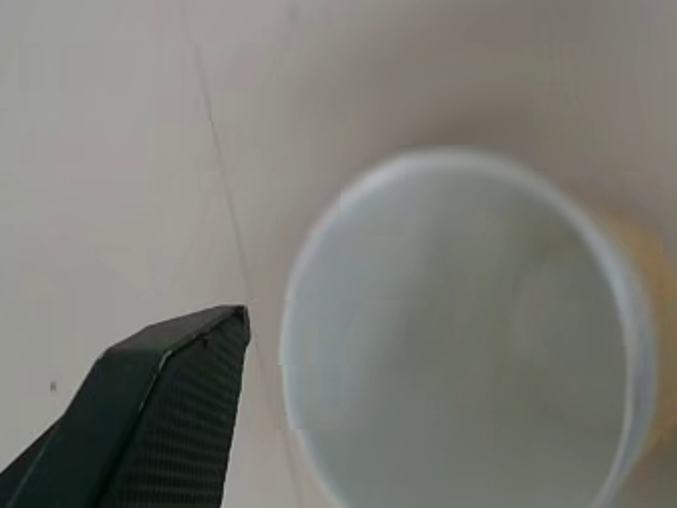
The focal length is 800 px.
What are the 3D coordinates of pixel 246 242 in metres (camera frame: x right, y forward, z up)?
(-0.033, 0.292, 0.004)

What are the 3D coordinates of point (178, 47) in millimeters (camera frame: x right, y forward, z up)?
(-61, 312, 79)

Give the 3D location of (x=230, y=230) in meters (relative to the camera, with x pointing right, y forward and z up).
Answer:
(-0.039, 0.297, 0.008)

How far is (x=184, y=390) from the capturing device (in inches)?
3.14

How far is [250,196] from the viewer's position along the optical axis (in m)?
0.290

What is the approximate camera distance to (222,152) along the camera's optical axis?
0.298 metres

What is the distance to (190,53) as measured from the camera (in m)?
0.308

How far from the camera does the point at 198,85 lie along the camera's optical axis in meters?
0.306

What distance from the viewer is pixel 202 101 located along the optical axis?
305 millimetres

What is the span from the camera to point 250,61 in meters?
0.288

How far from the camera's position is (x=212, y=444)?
0.293 ft

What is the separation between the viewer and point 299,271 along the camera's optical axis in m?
0.158
